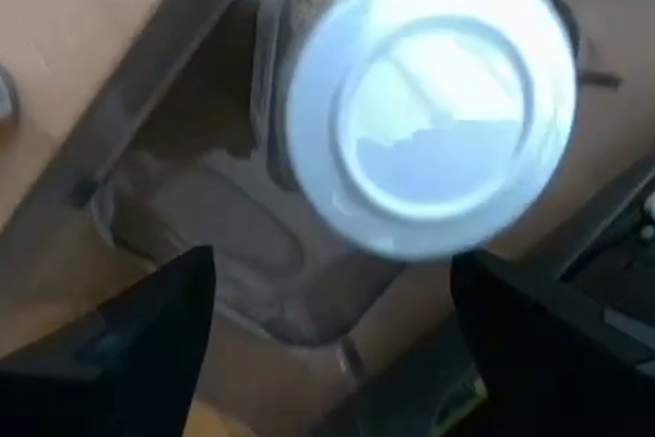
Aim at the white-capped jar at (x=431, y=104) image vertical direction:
Up
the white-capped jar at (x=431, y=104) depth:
7 cm
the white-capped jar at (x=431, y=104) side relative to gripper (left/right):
Right
